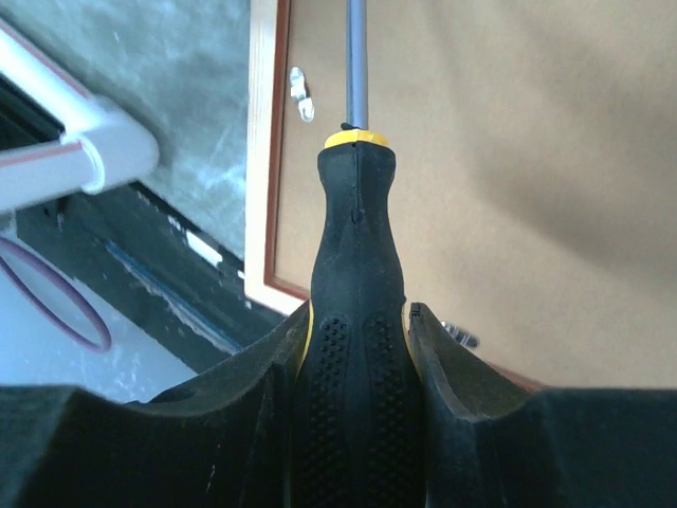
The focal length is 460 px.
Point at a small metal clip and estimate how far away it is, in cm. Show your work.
Pixel: (295, 74)
Endpoints: (292, 68), (308, 121)
Apparent size = √((308 - 292)² + (121 - 68)²) = 55 px
Real size ≈ 2.6 cm
Depth = focal length × real size / apparent size = 460 × 2.6 / 55 = 21.7 cm
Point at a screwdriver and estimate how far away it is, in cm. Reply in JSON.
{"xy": [358, 407], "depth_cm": 8.7}
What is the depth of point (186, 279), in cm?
32.8
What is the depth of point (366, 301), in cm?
9.8
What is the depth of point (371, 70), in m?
0.207
